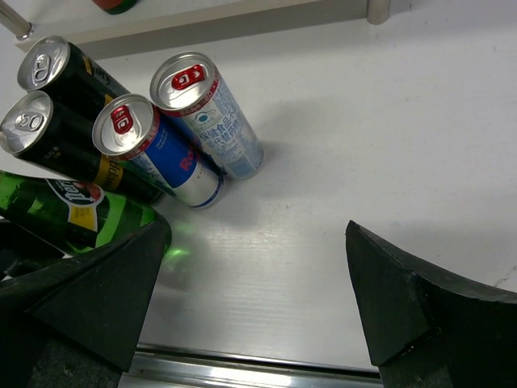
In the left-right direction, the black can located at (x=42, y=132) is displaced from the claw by 15.6 centimetres to the left.
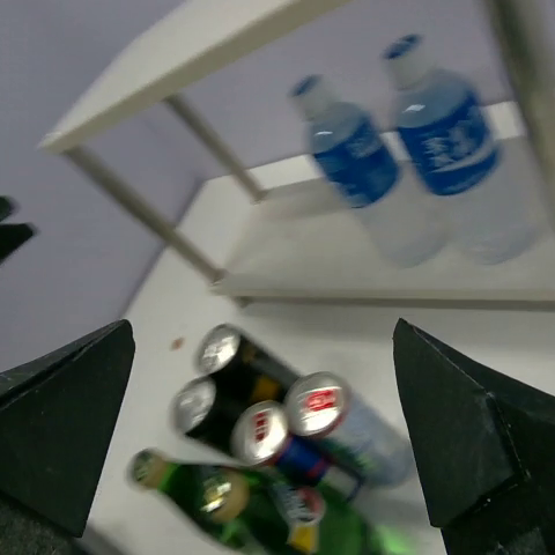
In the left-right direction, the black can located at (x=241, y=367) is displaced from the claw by 3.0 centimetres to the left.
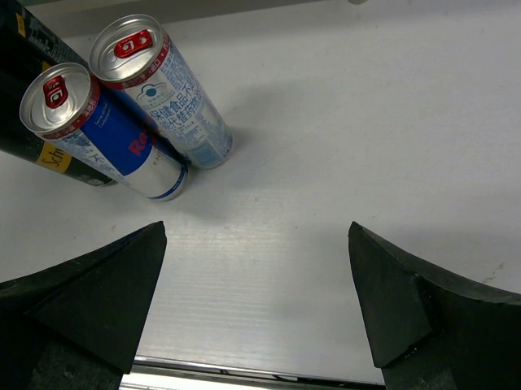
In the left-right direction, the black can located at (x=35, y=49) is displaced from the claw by 17.3 centimetres to the left.
